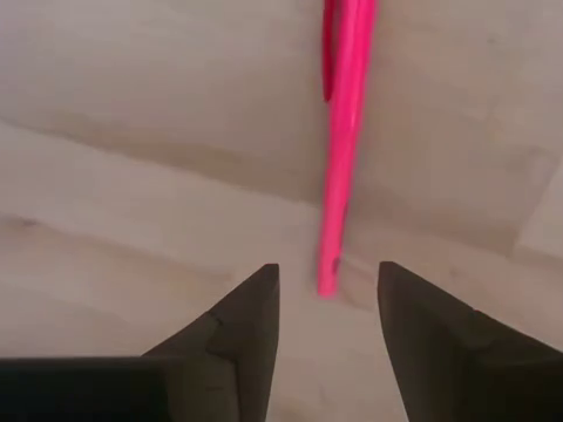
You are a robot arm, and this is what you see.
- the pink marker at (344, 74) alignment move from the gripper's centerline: 0.6 centimetres right, then 5.5 centimetres up
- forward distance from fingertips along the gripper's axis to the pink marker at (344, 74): 4.3 centimetres
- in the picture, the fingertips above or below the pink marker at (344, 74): below
